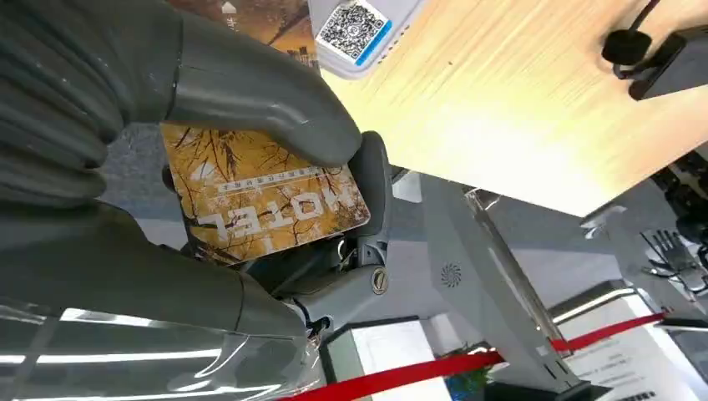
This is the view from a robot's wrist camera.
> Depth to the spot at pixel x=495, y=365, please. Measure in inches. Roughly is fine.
around 48 in
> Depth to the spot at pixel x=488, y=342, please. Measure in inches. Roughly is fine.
around 48 in
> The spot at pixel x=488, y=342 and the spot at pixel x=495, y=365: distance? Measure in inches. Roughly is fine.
around 3 in
